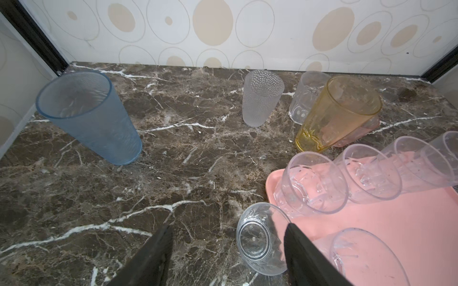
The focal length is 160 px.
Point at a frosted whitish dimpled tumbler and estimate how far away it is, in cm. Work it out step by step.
Position in the image: (263, 85)
Opposite edges: (243, 97), (278, 100)
Apparent size = sqrt((278 - 243)^2 + (100 - 97)^2) = 35 px
Physical size ≈ 6.8 cm
Distance from the camera = focal length * physical size / apparent size = 160 * 6.8 / 35 = 31.1 cm
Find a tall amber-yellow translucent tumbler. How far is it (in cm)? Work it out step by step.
Position in the image: (349, 102)
Opposite edges: (319, 95), (347, 134)
Apparent size = sqrt((347 - 319)^2 + (134 - 95)^2) = 48 px
Physical size ≈ 7.6 cm
Distance from the camera = focal length * physical size / apparent size = 160 * 7.6 / 48 = 25.3 cm
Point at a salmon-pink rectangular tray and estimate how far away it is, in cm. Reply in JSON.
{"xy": [414, 222], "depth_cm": 29.4}
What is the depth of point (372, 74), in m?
0.567
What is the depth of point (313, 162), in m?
0.256
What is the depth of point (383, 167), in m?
0.256
